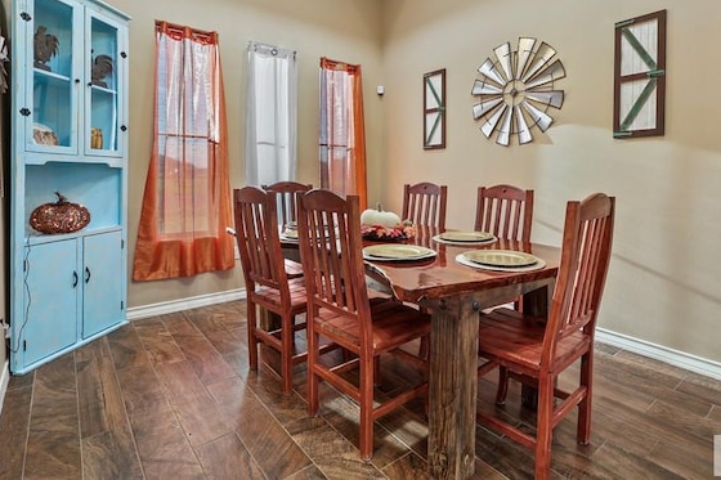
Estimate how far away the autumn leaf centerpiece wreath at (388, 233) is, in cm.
221.9
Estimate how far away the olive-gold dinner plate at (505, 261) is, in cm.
164.6
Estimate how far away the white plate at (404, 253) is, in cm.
181.8
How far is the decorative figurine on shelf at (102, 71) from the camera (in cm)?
279.3
